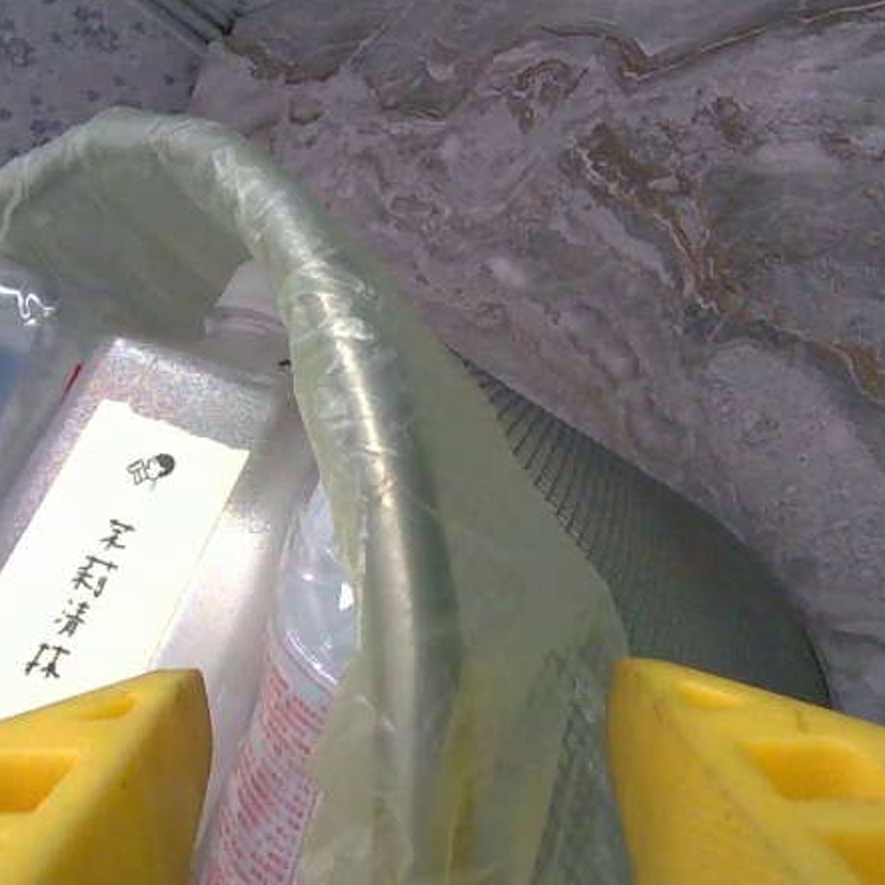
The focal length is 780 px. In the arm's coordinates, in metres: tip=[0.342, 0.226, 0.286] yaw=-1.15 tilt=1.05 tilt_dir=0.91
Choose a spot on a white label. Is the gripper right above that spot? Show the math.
White label: at (84, 596)
Where the gripper would land: (874, 735)
Gap right in the image ~ -0.069 m
Gap up in the image ~ 0.021 m
Image right, in the arm's axes = (cos(yaw), sin(yaw)) = (cos(-1.15), sin(-1.15)) = (0.408, -0.913)
Image up, in the arm's axes = (-sin(yaw), cos(yaw)) = (0.913, 0.408)
Move = gap right * image right + gap up * image up = -0.069 * (0.408, -0.913) + 0.021 * (0.913, 0.408) = (-0.009, 0.072) m
New position = tip + move = (0.342, 0.226) + (-0.009, 0.072) = (0.333, 0.298) m
Distance to move = sqrt((-0.009)**2 + 0.072**2) = 0.073 m
Lined up (within 0.02 m)? 0.073 >= 0.02, so no
